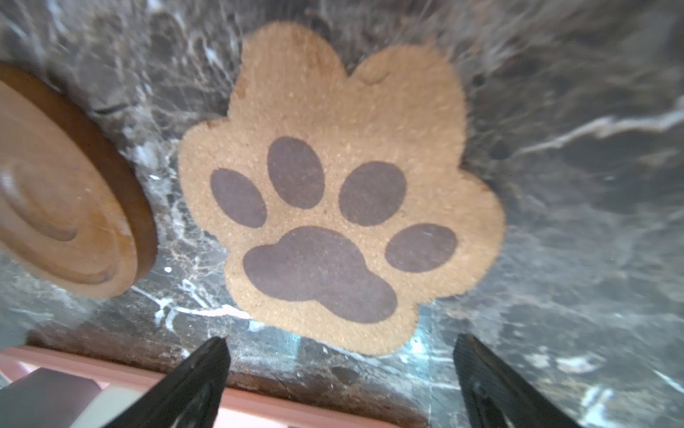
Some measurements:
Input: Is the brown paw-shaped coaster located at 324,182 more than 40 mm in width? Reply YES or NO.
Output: YES
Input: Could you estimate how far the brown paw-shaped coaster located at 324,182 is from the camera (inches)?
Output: Approx. 3.2 in
